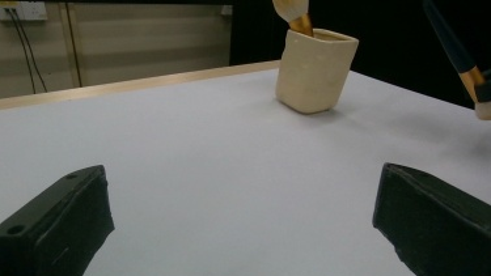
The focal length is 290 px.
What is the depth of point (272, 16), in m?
1.236
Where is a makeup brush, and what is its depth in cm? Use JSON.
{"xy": [291, 16], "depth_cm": 39.4}
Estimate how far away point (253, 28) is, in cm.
132.5
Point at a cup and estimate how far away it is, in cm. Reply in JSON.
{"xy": [318, 55], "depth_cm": 38.0}
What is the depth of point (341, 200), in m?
0.274
